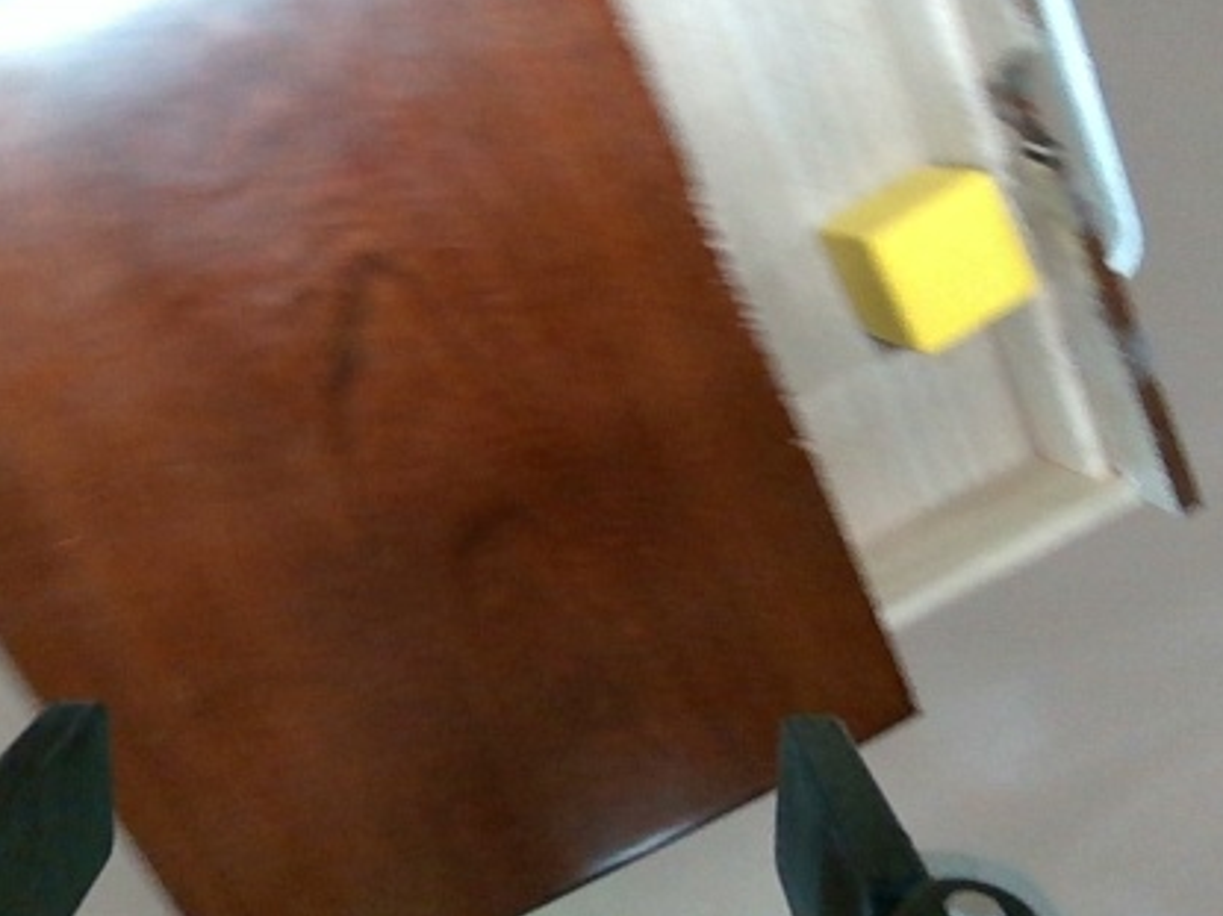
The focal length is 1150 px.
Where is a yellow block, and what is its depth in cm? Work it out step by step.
Position in the image: (929, 257)
Opposite edges: (853, 298), (1014, 218)
Span in the image = √((1014 - 853)² + (298 - 218)²) = 180 px
Real span ≈ 6.3 cm
Depth = focal length × real span / span in the image = 1150 × 6.3 / 180 = 40.2 cm
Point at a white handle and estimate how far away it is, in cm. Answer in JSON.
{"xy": [1121, 222], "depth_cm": 39.2}
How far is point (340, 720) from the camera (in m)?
0.370
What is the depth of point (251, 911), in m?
0.383
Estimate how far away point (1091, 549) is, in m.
0.628
